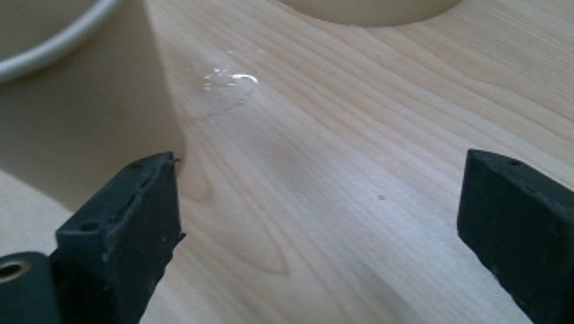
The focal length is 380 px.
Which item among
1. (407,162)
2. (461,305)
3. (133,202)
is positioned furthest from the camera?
(407,162)

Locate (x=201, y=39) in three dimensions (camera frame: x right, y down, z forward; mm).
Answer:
(-43, -62, 189)

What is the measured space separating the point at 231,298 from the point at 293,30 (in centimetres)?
13.1

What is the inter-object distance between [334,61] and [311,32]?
2.3 centimetres

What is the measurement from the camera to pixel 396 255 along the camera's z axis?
0.133m

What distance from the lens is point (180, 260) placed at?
133mm

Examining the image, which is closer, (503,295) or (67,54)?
(67,54)

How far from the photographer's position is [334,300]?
0.126 m

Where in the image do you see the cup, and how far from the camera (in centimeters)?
(11, 40), 11.8 centimeters

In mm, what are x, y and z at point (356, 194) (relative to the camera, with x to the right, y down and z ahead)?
(27, 12, 145)

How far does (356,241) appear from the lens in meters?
0.136

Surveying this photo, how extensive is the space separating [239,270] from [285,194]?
33 millimetres

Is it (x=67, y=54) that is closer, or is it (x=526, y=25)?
(x=67, y=54)

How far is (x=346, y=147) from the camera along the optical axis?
156mm

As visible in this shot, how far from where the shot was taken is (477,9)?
19.7 cm

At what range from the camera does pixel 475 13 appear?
0.641 feet

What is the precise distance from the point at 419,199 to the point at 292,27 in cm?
10.8

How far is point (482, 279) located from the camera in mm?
129
